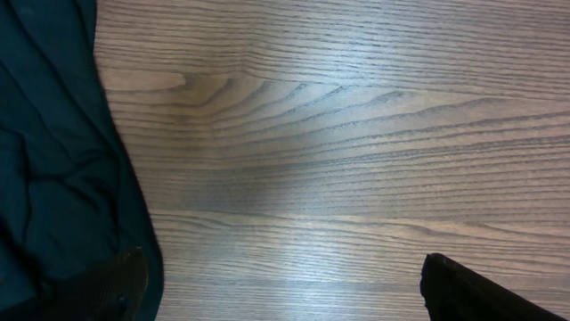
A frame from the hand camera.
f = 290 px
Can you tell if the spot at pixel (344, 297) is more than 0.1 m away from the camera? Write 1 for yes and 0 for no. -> 1
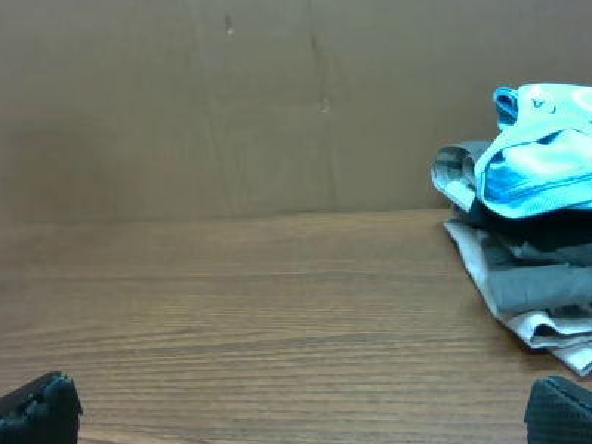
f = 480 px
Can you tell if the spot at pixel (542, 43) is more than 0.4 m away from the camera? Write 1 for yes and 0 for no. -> 1
